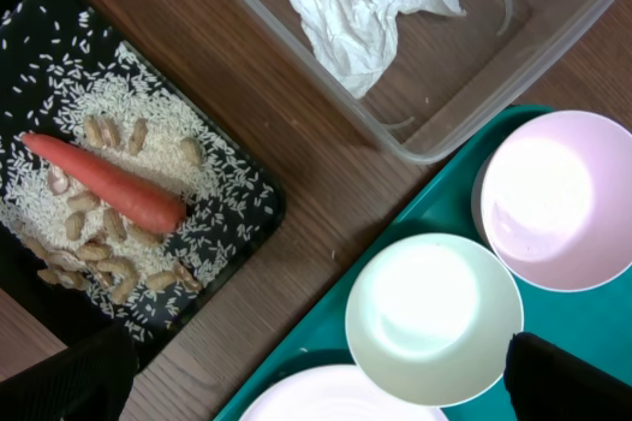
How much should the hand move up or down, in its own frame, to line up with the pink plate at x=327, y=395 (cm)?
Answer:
down: 19.4 centimetres
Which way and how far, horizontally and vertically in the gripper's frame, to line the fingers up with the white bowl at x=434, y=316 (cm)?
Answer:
right: 8.6 centimetres and down: 13.2 centimetres
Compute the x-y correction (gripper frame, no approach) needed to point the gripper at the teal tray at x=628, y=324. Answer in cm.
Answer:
right: 24.4 centimetres and down: 14.5 centimetres
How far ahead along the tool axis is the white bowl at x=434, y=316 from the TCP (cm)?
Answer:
16.0 centimetres
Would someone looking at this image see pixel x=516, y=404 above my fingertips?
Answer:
no
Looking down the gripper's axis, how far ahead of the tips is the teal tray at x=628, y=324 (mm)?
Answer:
165 millimetres
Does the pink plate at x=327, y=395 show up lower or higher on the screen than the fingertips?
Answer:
lower
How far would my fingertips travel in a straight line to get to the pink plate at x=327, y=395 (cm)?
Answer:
23.9 centimetres
